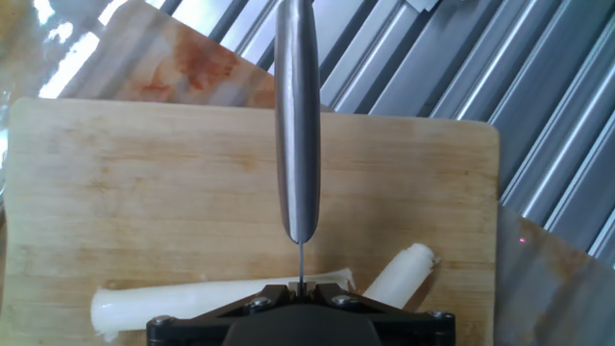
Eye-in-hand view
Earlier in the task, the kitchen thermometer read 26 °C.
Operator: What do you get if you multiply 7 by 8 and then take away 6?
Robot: 50
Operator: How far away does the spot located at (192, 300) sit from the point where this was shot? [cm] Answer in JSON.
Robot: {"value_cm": 27.5}
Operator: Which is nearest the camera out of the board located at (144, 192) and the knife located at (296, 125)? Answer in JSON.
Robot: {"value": "knife"}
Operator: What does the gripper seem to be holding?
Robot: a knife
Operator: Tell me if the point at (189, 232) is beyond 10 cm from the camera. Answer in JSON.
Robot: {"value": true}
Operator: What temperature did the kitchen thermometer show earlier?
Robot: 26 °C
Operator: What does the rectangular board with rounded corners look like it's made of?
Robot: wood
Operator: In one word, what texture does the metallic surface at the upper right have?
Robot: ridged
